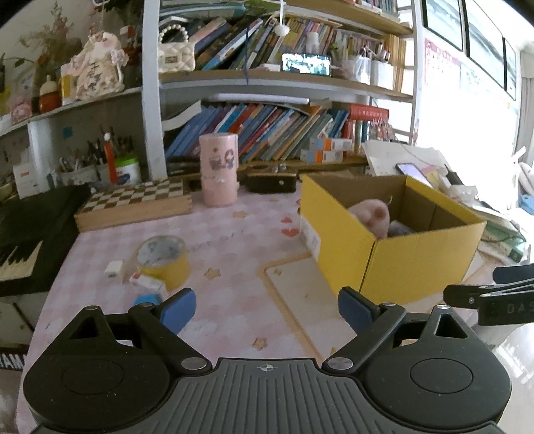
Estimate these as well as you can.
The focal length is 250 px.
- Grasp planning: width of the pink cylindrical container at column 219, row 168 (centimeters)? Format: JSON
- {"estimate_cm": 8.4}
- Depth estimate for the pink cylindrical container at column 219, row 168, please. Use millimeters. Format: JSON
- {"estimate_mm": 527}
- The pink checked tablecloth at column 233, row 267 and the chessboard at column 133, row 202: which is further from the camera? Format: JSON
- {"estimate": "chessboard"}
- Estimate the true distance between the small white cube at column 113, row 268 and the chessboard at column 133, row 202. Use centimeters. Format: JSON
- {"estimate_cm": 20.7}
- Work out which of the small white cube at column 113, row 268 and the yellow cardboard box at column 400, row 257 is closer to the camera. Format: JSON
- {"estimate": "yellow cardboard box"}
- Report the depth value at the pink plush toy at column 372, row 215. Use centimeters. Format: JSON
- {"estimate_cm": 39.9}
